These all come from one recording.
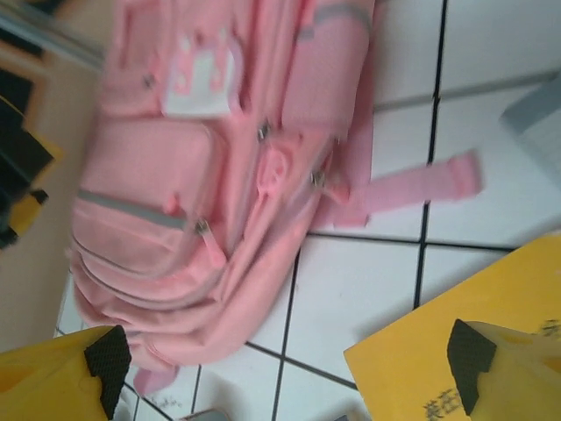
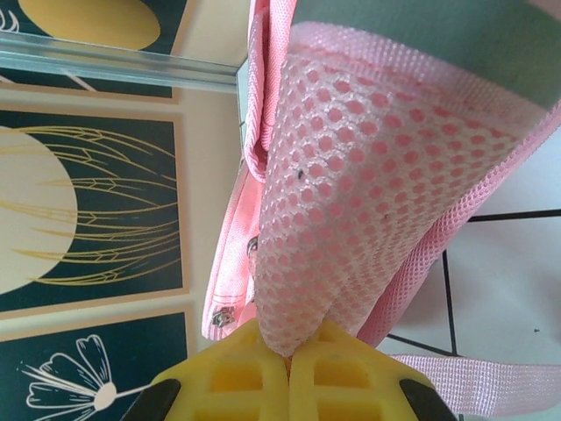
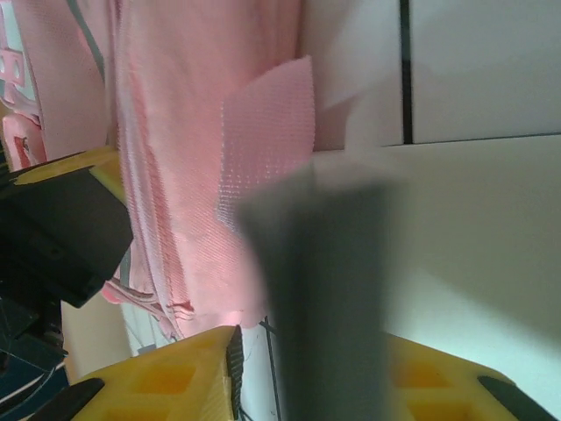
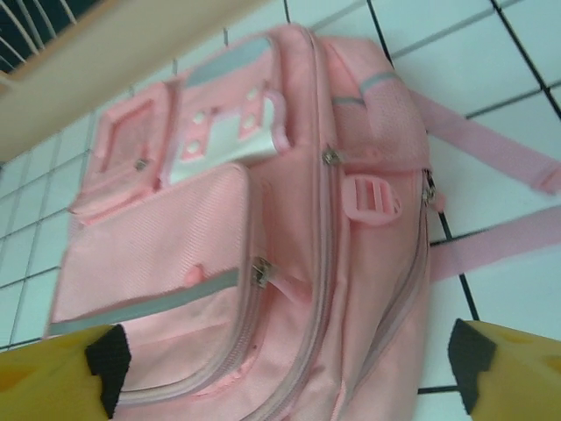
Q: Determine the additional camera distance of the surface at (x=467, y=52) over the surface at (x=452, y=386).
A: About 8.2 centimeters further away.
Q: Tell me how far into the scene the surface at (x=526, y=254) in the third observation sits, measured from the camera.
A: About 9.2 centimeters.
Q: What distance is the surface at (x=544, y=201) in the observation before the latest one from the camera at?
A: It's about 8.6 centimeters away.
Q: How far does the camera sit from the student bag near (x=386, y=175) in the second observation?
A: Looks like 6.2 centimeters.
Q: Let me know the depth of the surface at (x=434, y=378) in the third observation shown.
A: The surface at (x=434, y=378) in the third observation shown sits about 6.7 centimeters away.
